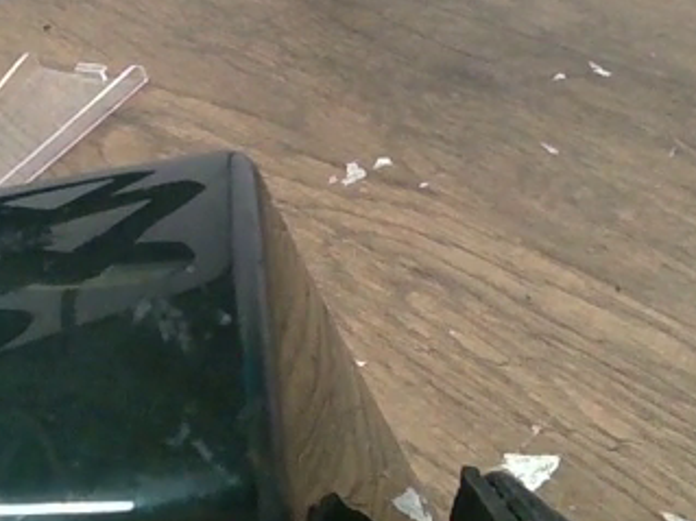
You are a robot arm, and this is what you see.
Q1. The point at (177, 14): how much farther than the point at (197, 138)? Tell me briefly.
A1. 4.1 inches behind.

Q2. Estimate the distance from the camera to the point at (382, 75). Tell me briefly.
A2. Roughly 17.8 inches.

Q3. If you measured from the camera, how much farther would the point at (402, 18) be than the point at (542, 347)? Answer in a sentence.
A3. It's 7.2 inches farther away.

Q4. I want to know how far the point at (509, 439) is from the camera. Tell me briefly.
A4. Looks like 11.2 inches.

